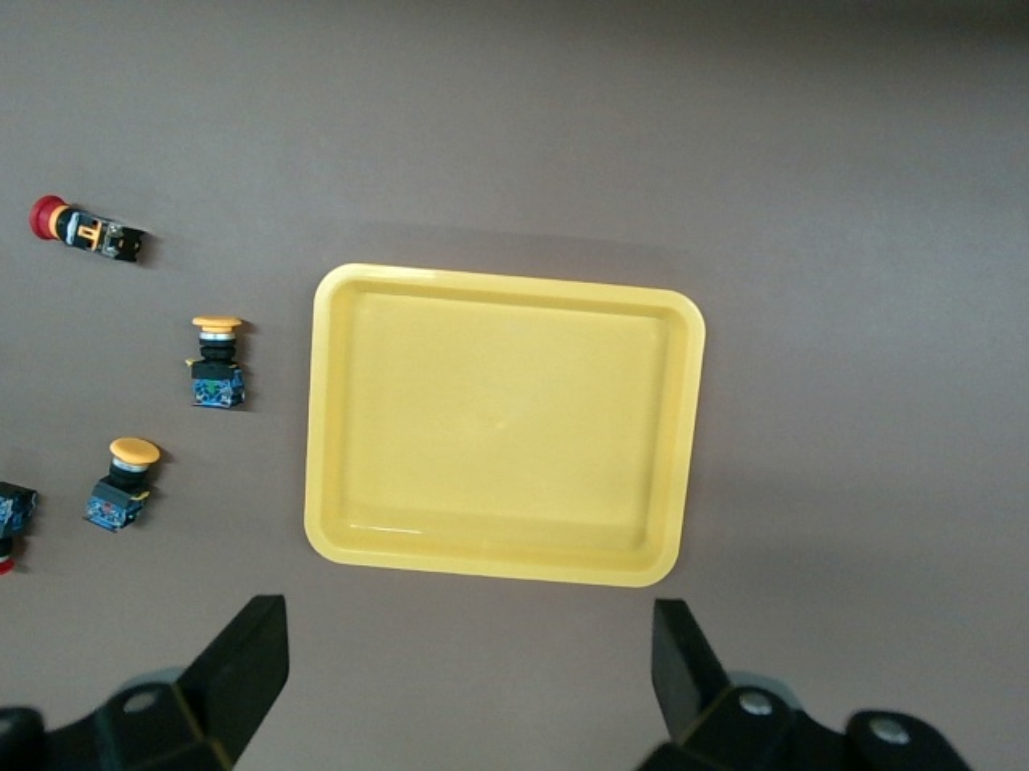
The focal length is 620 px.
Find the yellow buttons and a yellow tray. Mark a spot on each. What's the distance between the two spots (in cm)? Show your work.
Yellow buttons: at (121, 485), depth ≈ 54.8 cm
Yellow tray: at (502, 421), depth ≈ 56.6 cm
Difference in the image plane ≈ 34.3 cm
Depth difference = 56.6 − 54.8 = 1.8 cm
Distance = √(difference in the image plane² + depth difference²) = √(34.3² + 1.8²) = 34.3 cm
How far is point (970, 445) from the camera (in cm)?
56.7
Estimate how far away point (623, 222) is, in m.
0.545
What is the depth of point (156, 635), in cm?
59.1
